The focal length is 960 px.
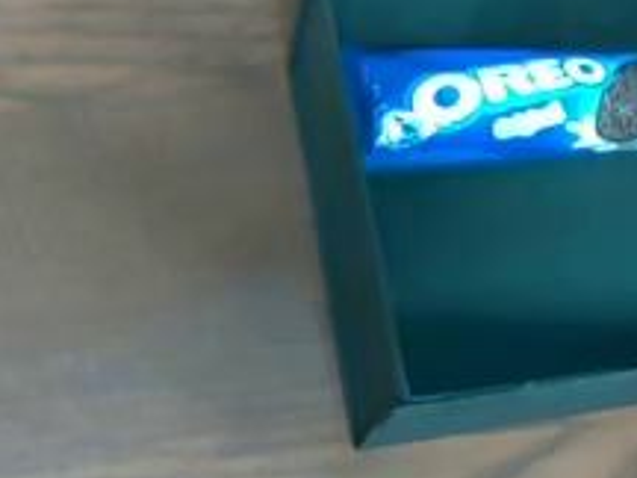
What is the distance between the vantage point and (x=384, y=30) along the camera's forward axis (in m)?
0.421

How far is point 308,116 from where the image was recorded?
1.364 ft

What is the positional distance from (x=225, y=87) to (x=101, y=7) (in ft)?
0.222

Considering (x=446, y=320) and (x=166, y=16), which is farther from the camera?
(x=166, y=16)

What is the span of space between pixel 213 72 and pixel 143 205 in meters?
0.072

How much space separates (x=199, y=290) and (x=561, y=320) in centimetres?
15.7

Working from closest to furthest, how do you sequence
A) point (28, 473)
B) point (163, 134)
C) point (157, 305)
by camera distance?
point (28, 473)
point (157, 305)
point (163, 134)

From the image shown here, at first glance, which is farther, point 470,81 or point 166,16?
point 166,16

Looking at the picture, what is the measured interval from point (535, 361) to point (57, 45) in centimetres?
25.2

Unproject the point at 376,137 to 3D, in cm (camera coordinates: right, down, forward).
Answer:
(2.4, -4.2, 40.3)

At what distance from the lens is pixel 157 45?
1.447 ft

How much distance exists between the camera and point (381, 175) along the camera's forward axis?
430 mm

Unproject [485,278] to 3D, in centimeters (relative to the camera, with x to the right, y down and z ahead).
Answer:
(7.3, 1.8, 41.8)

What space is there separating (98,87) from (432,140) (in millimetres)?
149

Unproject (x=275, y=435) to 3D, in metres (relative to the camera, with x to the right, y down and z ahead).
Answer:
(-0.017, 0.078, 0.383)

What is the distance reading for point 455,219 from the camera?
0.427m

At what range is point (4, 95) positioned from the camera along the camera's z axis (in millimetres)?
422

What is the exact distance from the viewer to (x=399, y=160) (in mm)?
417

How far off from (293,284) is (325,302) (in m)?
0.016

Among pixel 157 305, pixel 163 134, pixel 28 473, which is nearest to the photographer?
pixel 28 473

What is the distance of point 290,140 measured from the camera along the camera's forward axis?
0.432 m

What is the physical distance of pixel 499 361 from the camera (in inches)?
15.95

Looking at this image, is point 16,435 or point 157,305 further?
point 157,305
